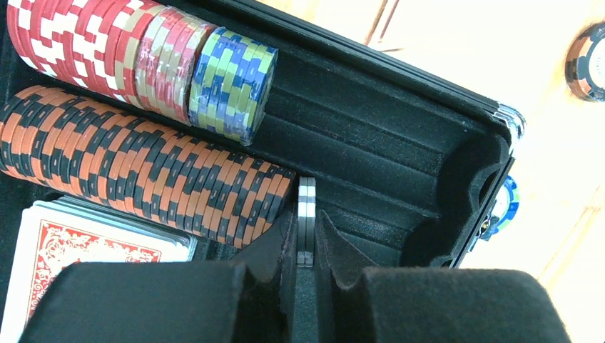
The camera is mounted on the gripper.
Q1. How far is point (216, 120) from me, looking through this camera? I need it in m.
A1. 0.11 m

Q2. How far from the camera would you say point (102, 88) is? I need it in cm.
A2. 11 cm

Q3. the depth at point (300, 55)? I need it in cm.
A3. 12 cm

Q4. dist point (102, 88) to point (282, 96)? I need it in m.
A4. 0.07 m

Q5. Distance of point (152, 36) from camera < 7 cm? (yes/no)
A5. No

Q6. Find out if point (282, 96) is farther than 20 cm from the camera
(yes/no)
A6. No

